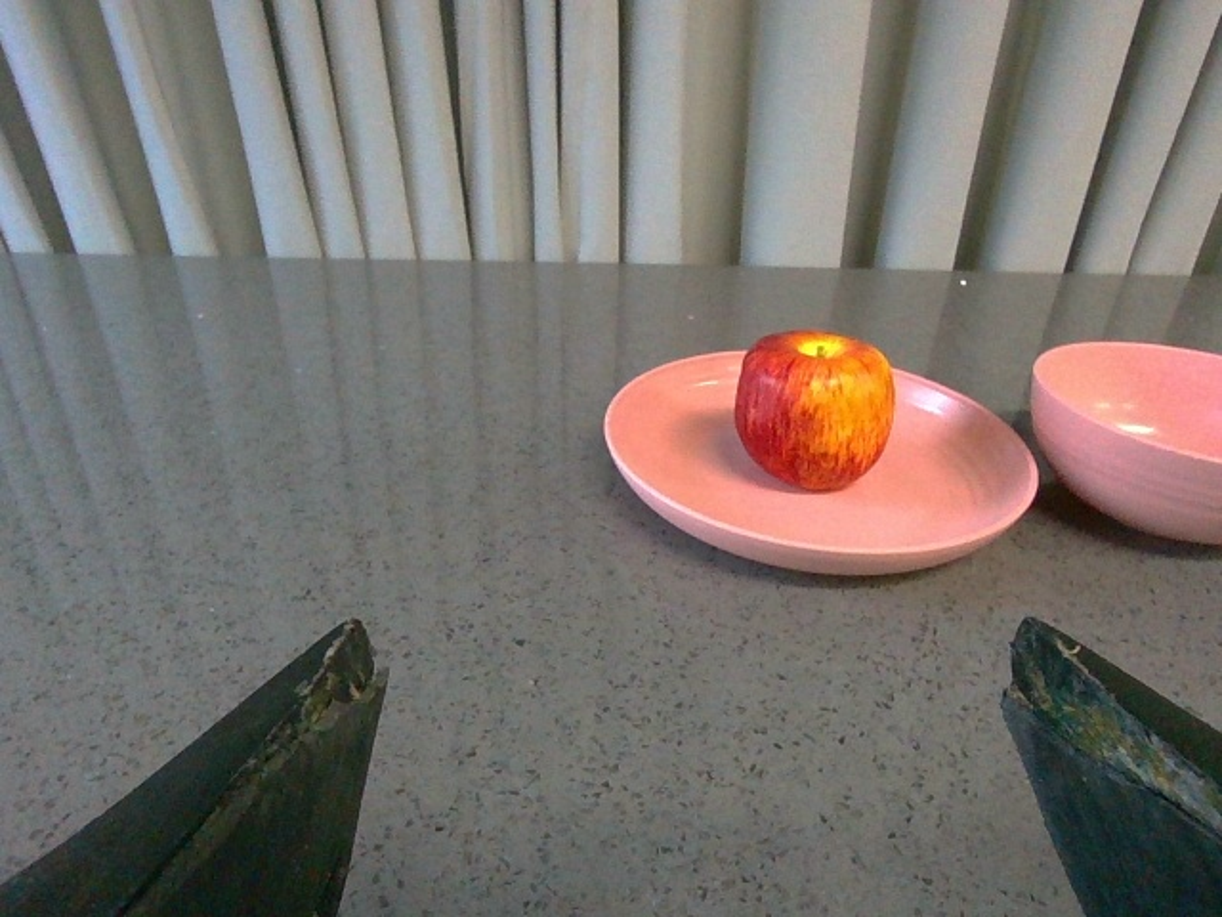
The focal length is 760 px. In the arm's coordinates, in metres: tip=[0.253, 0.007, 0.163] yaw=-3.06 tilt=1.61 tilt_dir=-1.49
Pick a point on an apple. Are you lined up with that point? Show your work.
Apple: at (816, 407)
Where the gripper would land if lowered vertically: below the image
Offset right in the image ≈ 0.078 m
Offset up in the image ≈ 0.212 m
Image right, in the arm's axes = (cos(yaw), sin(yaw)) = (cos(-3.06), sin(-3.06)) = (-0.997, -0.082)
Image up, in the arm's axes = (-sin(yaw), cos(yaw)) = (0.082, -0.997)
Move = offset right × image right + offset up × image up = 0.078 × (-0.997, -0.082) + 0.212 × (0.082, -0.997) = (-0.060, -0.218) m
Target = tip + move = (0.253, 0.007) + (-0.060, -0.218) = (0.193, -0.211) m
Distance to move = √((-0.060)² + (-0.218)²) = 0.226 m
Lined up (within 0.02 m)? 0.226 ≥ 0.02, so no
